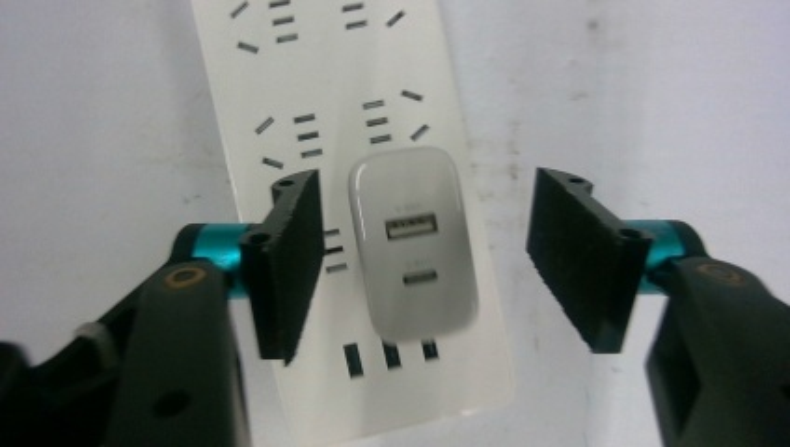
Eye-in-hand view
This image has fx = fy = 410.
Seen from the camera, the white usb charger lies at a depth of 13.9 centimetres.
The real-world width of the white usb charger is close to 3.8 centimetres.
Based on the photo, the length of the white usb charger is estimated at 6.8 centimetres.
